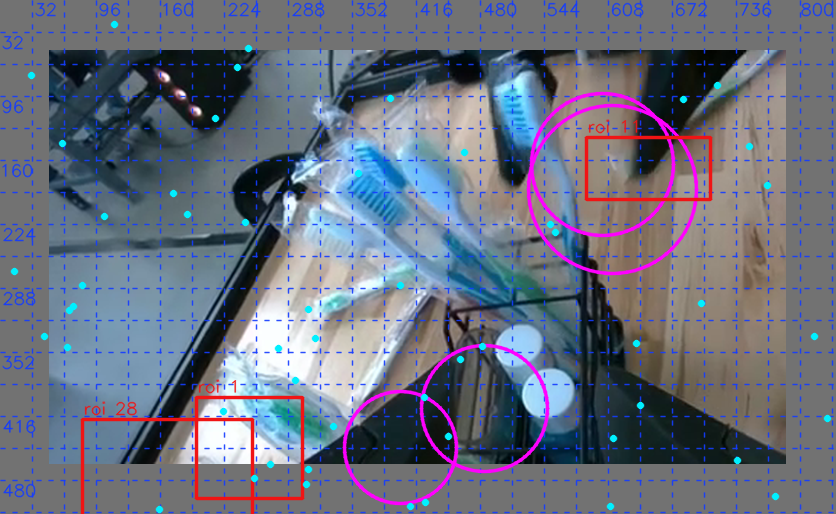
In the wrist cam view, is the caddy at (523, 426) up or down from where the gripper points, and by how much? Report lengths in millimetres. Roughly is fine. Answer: 72mm down
